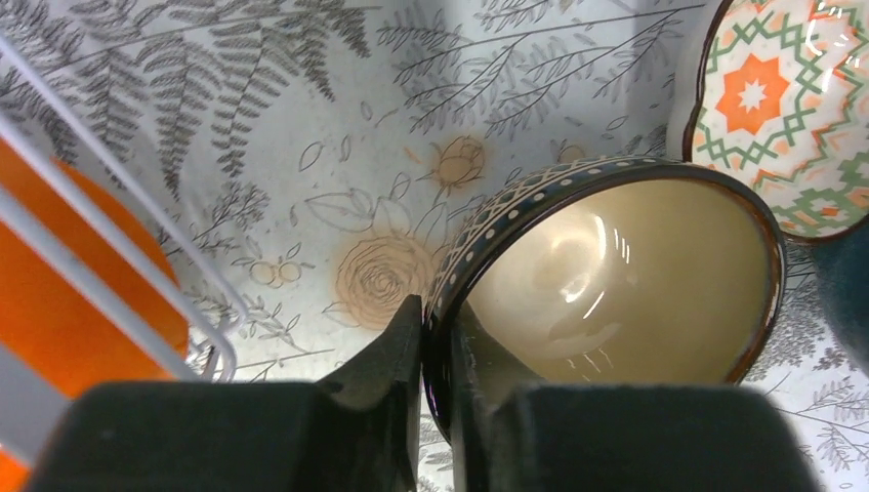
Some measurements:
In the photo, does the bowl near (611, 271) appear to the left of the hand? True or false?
False.
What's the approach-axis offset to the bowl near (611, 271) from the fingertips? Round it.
2cm.
